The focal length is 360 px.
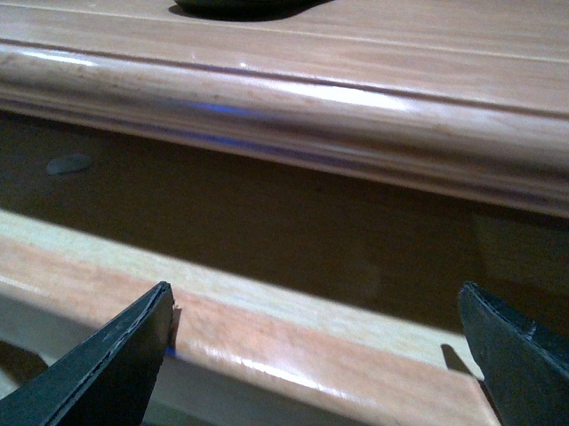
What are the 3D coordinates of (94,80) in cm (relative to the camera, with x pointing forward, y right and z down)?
(11.3, -6.1, -4.4)

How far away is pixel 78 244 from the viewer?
163 millimetres

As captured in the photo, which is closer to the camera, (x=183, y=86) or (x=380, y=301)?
(x=183, y=86)

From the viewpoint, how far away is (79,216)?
7.02 inches

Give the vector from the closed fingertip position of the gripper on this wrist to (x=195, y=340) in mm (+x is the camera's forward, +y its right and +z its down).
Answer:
(0, -33, 13)

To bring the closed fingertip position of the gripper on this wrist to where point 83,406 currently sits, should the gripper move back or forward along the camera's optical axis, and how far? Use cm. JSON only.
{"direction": "back", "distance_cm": 3.7}

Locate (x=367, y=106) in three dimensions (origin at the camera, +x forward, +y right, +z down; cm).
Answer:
(9.3, 2.2, -2.9)

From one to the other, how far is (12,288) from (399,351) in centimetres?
13.2

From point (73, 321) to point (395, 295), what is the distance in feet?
0.377

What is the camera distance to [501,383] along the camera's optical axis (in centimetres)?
8.6

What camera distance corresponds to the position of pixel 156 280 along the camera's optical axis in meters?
0.147

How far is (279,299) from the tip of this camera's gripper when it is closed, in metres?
0.042

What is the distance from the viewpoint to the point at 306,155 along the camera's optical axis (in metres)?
0.108

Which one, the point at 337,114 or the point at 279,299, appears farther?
the point at 279,299

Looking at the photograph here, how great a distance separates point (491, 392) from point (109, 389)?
9.1 cm

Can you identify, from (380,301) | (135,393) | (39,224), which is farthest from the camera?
(39,224)

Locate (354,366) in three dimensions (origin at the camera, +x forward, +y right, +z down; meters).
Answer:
(0.096, 0.019, 0.041)

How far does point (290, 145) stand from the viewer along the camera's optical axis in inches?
4.14

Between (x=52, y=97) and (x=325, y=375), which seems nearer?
(x=325, y=375)

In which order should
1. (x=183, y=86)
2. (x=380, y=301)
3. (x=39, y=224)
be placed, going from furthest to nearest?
(x=39, y=224) → (x=380, y=301) → (x=183, y=86)

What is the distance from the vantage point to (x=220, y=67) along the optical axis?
0.347 ft

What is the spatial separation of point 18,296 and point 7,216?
0.086 m

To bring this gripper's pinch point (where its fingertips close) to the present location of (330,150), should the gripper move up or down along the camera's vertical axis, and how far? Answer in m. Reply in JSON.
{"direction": "up", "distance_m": 0.042}

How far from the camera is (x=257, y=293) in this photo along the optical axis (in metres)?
0.143

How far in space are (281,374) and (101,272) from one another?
0.236 ft

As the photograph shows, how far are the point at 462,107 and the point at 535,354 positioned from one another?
59 mm

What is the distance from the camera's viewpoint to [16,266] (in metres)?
0.122
